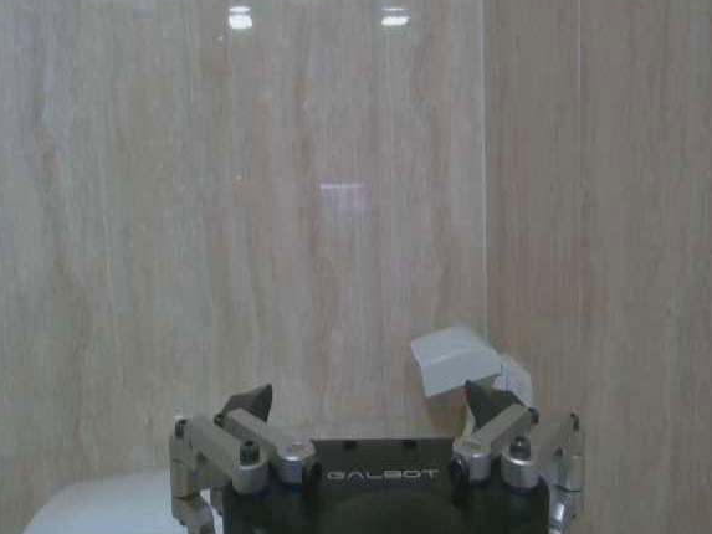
The z-distance from the camera to pixel (32, 487) is 56.6 centimeters.
Of pixel (645, 51) and pixel (275, 134), the one sitting further away is pixel (275, 134).
The z-distance from the camera to pixel (50, 5) is 53.8 centimeters.
